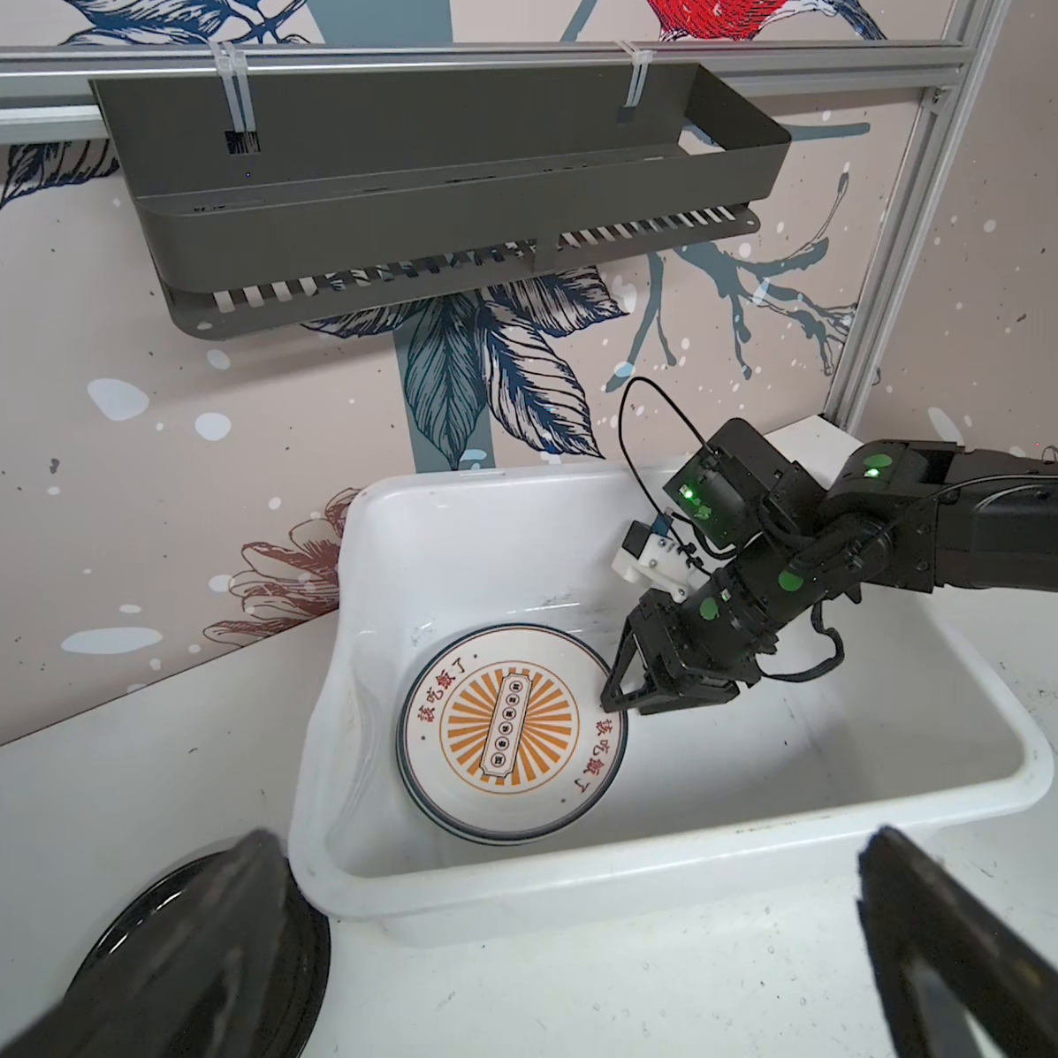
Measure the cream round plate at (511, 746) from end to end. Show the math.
Actual size ≈ 17.5 cm
Edges: (472, 634), (546, 835)
Size in pixels = √((546 − 472)² + (835 − 634)²) = 214 px
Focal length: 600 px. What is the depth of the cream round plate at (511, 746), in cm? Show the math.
Depth = focal length × actual size / size in pixels = 600 × 17.5 / 214 = 49.1 cm
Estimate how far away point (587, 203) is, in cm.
35.1
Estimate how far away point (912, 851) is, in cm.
8.4
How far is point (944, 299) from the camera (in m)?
0.751
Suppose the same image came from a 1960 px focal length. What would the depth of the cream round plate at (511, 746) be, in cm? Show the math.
Depth = focal length × actual size / size in pixels = 1960 × 17.5 / 214 = 160.3 cm
